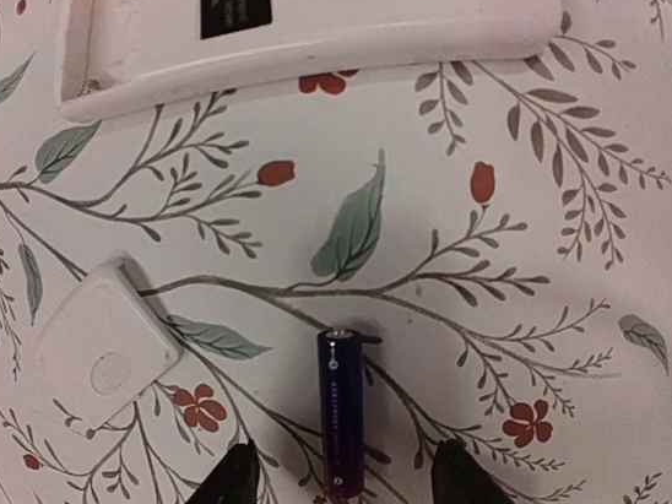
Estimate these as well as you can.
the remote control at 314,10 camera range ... 8 cm
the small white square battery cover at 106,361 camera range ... 10 cm
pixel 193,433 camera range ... 11 cm
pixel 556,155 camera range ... 9 cm
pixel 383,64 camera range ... 9 cm
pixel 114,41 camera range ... 10 cm
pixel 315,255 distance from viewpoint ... 10 cm
